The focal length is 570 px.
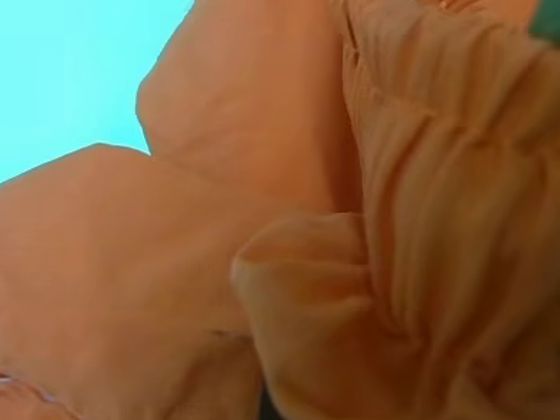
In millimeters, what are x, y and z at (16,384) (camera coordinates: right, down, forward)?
(-52, 35, 120)

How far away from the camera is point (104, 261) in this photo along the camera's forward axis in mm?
122

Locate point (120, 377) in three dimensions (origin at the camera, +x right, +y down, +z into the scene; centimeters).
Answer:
(-2.9, 3.1, 11.0)

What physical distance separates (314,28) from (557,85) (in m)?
0.06

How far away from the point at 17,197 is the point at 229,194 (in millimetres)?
49

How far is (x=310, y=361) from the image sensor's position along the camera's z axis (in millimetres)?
73

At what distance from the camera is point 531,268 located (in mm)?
78

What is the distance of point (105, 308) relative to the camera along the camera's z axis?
116 mm

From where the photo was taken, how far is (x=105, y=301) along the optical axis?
11.7 centimetres

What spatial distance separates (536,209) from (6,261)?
0.348 feet

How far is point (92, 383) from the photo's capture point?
0.365ft

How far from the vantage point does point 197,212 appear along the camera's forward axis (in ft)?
0.40

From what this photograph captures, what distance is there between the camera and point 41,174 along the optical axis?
13.6cm

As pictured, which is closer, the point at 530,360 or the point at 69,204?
the point at 530,360

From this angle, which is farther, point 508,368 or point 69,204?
point 69,204

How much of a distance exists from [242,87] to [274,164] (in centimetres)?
1.9

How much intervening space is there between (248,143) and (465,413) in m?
0.07

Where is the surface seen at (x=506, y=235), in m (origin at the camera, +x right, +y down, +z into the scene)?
(0.032, 0.004, 0.077)

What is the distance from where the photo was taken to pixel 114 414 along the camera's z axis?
10.9 cm

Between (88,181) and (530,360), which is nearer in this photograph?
(530,360)

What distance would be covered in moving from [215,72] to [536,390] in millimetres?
92
